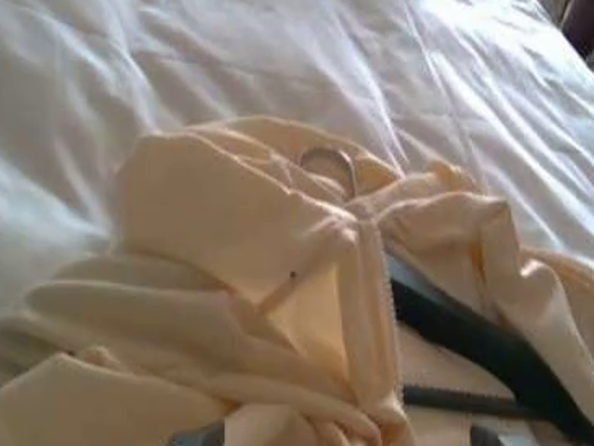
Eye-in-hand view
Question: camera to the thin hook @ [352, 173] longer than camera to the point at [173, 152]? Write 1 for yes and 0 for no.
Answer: 1

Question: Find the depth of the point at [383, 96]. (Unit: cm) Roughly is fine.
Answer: That's 63 centimeters.

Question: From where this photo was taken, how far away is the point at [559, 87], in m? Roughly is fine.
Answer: 0.80 meters, roughly.

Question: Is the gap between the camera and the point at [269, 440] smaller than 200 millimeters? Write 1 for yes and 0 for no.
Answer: 0

